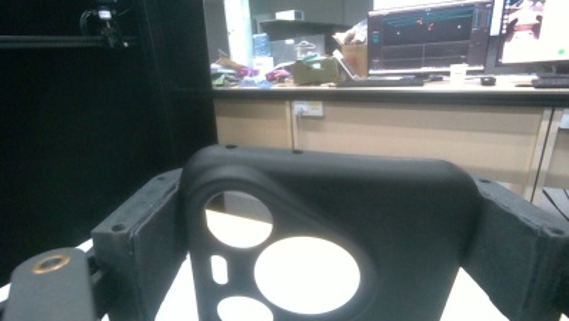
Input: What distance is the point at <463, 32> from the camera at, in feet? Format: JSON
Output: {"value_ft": 5.1}
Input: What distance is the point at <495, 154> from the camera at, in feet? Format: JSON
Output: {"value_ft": 4.6}
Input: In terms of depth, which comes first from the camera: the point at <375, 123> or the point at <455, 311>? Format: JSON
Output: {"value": "point at <455, 311>"}
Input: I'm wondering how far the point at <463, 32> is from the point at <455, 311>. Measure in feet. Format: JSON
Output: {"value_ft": 5.3}
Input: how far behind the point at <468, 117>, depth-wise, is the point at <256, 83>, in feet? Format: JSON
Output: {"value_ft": 1.8}
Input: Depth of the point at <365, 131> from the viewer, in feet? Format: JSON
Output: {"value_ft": 5.3}
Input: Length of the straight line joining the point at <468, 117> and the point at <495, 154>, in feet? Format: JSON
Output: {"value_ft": 0.7}
